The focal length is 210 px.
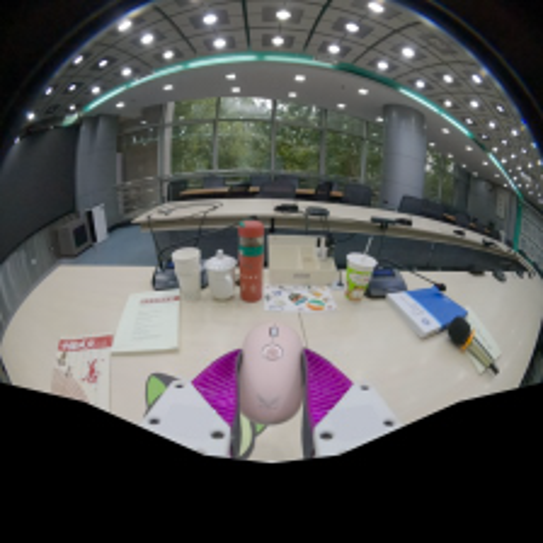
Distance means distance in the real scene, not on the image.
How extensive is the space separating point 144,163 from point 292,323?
17.561ft

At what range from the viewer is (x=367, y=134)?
14.325 feet

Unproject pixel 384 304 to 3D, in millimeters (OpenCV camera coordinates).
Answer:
(357, 106, 601)

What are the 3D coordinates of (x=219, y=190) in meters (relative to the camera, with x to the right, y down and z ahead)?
(-0.849, -1.304, 3.196)

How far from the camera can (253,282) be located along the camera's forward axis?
0.57 meters

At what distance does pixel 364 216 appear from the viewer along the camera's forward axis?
5.916ft

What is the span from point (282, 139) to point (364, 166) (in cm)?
231.0

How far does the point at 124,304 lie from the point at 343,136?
224.52 inches

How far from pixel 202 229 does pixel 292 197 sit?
4.181 ft

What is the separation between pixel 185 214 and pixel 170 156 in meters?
3.74

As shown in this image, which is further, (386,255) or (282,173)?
(282,173)

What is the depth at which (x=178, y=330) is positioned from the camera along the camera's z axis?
1.507ft

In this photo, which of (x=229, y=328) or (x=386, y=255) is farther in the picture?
(x=386, y=255)

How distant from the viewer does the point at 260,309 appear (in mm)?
572

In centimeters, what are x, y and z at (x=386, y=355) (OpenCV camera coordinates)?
(26.9, 19.7, 41.6)

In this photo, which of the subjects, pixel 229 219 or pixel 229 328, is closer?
pixel 229 328

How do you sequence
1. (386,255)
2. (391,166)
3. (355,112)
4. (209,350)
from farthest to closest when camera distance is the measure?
(355,112) > (391,166) > (386,255) > (209,350)

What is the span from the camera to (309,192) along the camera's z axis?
3342 millimetres

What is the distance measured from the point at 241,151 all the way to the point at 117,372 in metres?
5.06

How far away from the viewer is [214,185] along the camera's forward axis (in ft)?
12.71

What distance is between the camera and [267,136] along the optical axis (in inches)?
168.57

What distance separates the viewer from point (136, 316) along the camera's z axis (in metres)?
0.48

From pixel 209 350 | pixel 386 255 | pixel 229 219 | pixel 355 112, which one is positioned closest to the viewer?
pixel 209 350
